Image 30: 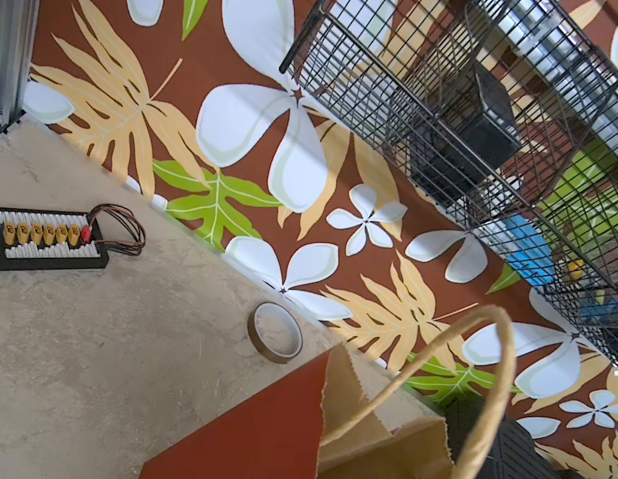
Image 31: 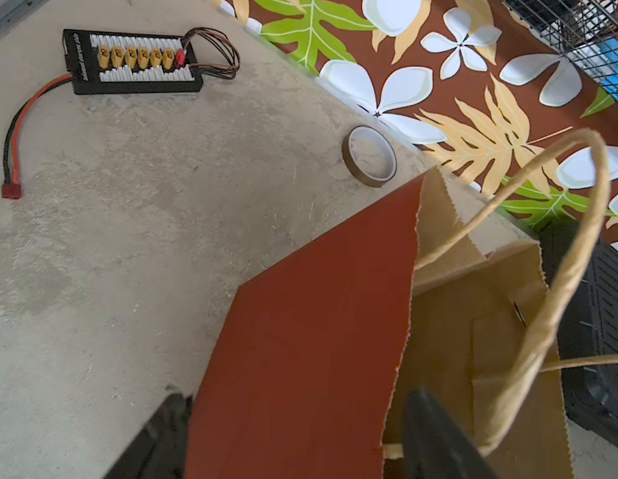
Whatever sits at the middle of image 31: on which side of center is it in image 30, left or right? left
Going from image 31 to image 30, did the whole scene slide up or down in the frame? down
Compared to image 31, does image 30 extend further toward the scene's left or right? right
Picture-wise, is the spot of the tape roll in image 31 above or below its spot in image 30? above
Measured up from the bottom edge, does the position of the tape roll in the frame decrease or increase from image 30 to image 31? increase
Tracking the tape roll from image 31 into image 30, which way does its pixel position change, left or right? left
